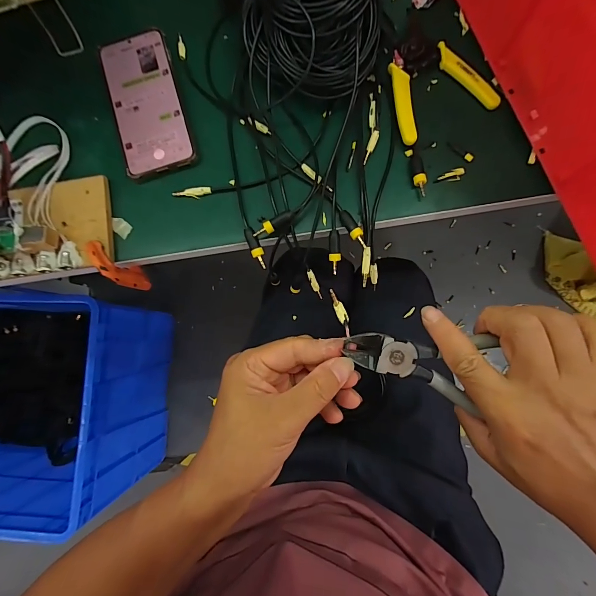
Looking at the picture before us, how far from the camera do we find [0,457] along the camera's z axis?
3.295ft

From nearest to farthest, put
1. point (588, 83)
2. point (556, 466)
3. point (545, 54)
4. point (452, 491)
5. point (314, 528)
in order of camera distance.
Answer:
1. point (556, 466)
2. point (588, 83)
3. point (545, 54)
4. point (314, 528)
5. point (452, 491)

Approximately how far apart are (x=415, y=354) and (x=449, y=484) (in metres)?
0.273

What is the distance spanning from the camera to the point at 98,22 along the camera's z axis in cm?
38.0

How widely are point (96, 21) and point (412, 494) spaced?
64.9 centimetres

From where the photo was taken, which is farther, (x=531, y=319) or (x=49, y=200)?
(x=49, y=200)

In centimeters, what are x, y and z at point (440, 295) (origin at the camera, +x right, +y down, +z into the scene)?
(44.6, -0.8, 104.4)

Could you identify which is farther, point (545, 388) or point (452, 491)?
point (452, 491)

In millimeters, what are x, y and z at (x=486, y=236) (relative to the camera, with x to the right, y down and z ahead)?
(595, -194, 1053)

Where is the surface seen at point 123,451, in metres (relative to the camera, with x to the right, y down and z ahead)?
(-0.427, 0.374, 0.816)

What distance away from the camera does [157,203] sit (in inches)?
15.04

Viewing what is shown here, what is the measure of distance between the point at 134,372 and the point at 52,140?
0.617m

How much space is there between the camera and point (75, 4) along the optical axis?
0.366m

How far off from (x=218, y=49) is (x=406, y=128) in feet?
0.749

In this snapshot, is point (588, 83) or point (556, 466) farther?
point (588, 83)

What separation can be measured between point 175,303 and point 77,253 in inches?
29.70

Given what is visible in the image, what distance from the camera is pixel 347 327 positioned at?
23.2 cm

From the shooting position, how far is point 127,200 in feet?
1.183

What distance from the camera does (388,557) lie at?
1.115ft

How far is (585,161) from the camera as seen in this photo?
0.932ft

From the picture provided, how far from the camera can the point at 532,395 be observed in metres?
0.192

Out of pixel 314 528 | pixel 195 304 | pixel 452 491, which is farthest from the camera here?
pixel 195 304

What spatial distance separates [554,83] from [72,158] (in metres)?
0.476
